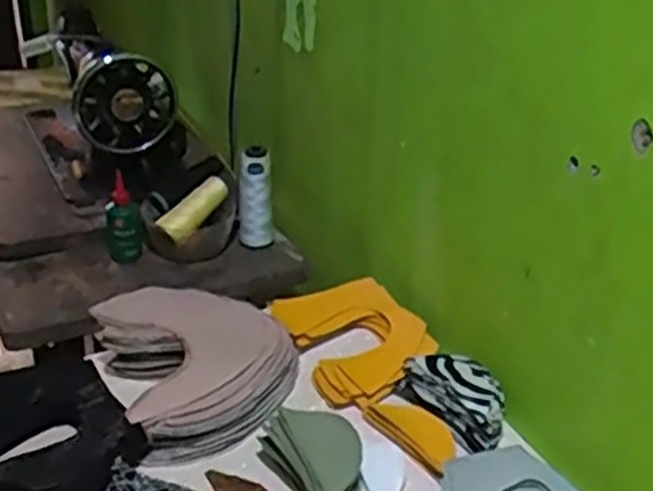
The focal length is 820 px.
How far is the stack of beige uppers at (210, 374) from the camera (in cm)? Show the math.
Opposite edges: (91, 357), (299, 357)
Real span ≈ 21.2 cm
Span in the image = 299 - 91 = 208 px
Depth = focal length * real span / span in the image = 820 * 21.2 / 208 = 83.6 cm
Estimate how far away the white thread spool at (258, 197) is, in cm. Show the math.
Opposite edges: (255, 145), (256, 248)
Real span ≈ 13.9 cm
Span in the image = sqrt((256 - 255)^2 + (248 - 145)^2) = 103 px
Depth = focal length * real span / span in the image = 820 * 13.9 / 103 = 110.7 cm
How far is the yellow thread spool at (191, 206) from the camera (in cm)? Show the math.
Opposite edges: (166, 234), (225, 183)
Real span ≈ 10.2 cm
Span in the image = sqrt((225 - 166)^2 + (234 - 183)^2) = 78 px
Depth = focal length * real span / span in the image = 820 * 10.2 / 78 = 107.2 cm
